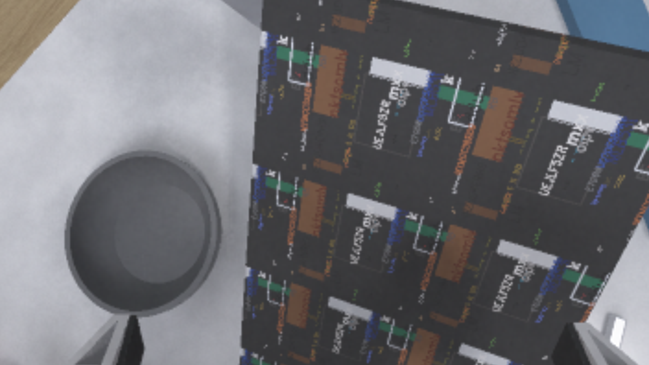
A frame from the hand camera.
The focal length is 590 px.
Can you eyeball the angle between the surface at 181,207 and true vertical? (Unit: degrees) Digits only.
90
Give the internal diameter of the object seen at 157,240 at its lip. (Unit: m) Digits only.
0.077
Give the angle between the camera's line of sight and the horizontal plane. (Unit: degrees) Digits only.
79
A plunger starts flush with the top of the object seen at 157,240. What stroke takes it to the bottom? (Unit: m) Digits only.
0.024
